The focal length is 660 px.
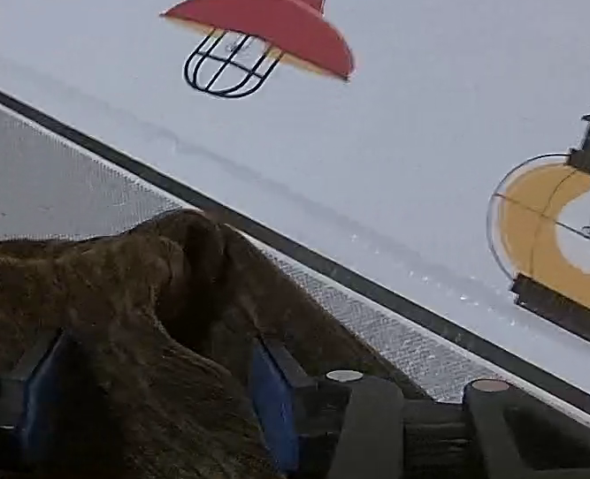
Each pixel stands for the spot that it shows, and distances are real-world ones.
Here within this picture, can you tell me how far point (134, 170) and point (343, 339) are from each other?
103 mm

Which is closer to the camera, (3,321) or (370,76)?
(3,321)

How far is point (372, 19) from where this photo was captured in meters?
0.232

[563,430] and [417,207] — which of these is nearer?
[563,430]

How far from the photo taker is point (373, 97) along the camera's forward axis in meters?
0.218

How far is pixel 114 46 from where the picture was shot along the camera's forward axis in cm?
24.7

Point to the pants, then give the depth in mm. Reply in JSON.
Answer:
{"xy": [166, 262], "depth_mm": 146}

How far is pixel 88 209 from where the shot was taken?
0.216m

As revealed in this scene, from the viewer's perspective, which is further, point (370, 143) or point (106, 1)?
point (106, 1)

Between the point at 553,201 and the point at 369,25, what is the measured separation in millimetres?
93

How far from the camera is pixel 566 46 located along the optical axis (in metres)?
0.216

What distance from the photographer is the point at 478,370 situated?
174 millimetres

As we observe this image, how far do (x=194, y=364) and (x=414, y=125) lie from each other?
0.376 feet

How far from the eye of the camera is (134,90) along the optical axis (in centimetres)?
23.4

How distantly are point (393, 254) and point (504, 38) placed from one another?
9.2cm

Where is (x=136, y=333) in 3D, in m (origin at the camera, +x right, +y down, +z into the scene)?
(-0.034, 0.021, 0.139)

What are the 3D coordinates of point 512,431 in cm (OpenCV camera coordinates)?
(3.2, 2.7, 8.9)

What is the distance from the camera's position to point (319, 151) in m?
0.212
